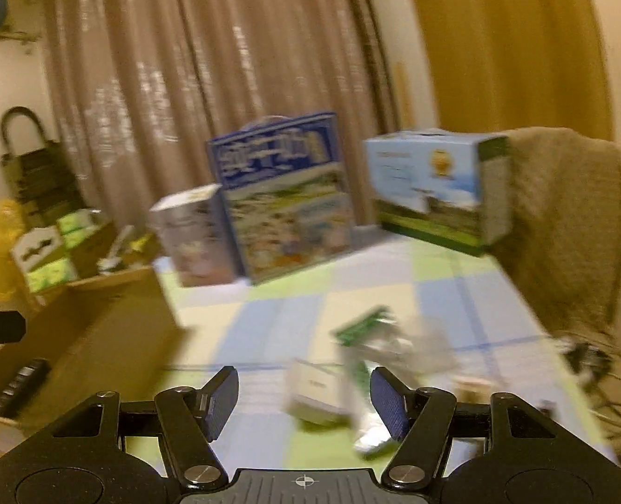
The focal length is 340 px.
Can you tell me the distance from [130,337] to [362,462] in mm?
328

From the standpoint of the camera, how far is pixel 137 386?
396 mm

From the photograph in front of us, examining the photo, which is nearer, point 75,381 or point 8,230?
point 75,381

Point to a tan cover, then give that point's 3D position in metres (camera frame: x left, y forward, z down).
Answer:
(560, 220), at (-0.586, 0.664, -0.092)

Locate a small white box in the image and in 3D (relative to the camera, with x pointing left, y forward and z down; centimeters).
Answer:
(317, 394), at (-0.7, 31.9, 13.8)

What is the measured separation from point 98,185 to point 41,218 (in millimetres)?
415

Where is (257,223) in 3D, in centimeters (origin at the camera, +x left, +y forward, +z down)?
(9.4, 61.4, -5.2)

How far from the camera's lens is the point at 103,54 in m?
1.448

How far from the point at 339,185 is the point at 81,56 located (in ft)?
6.303

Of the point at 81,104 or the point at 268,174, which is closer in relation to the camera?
the point at 268,174

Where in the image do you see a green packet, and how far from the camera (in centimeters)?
(363, 325), 41.9 centimeters

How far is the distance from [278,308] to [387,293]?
17.7 cm

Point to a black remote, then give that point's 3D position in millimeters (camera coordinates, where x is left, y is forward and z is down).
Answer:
[18, 386], at (413, 333, 175)

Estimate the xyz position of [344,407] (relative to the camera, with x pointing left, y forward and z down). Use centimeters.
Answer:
(-3.4, 32.0, 15.3)

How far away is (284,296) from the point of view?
1.941ft

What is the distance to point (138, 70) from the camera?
4.896 feet

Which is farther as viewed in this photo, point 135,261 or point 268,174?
point 135,261

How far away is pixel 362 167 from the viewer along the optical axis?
154.8cm

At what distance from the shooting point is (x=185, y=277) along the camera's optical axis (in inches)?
27.40

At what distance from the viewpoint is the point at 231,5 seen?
1.321 meters

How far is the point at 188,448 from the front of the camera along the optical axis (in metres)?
0.060
